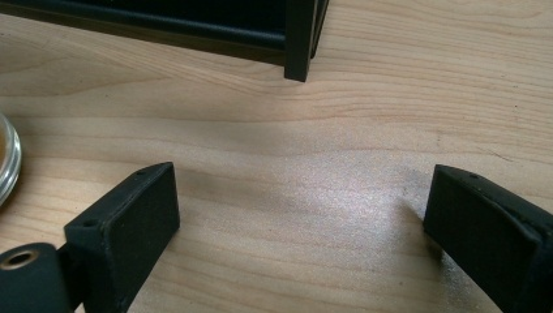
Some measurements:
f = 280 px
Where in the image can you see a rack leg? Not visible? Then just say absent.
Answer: (x=300, y=39)
